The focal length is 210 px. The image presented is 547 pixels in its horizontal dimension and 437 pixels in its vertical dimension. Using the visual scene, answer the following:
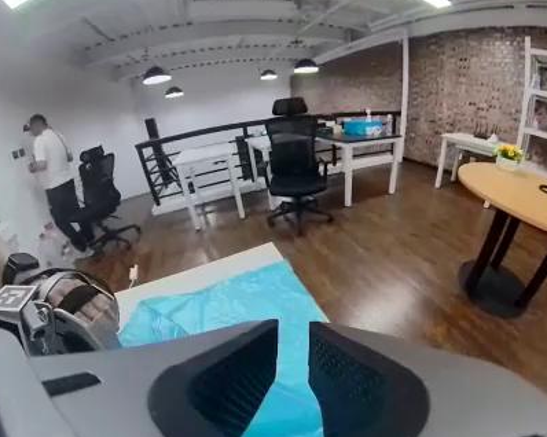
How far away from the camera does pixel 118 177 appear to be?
11.936 feet

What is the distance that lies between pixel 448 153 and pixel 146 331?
3.94 m

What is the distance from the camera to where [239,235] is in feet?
6.76

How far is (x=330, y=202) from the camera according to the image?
2.40m

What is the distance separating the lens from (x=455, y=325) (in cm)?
85.8

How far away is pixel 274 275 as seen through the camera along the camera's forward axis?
1.479 feet

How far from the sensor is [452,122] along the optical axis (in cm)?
237.1

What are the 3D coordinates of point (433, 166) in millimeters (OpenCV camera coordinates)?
(2802, -919, 2979)

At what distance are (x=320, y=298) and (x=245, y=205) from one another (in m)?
1.66

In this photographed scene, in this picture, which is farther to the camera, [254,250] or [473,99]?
[473,99]

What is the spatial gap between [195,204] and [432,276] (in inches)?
110.10

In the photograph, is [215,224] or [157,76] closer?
[215,224]

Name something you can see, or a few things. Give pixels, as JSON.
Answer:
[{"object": "film", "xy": [272, 422]}]

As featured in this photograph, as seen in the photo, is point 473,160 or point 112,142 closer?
point 473,160

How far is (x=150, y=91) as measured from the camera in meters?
4.19

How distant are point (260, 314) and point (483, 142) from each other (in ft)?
10.09

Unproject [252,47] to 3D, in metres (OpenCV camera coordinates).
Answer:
(-0.677, -4.584, 4.660)

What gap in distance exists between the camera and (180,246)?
202.4cm
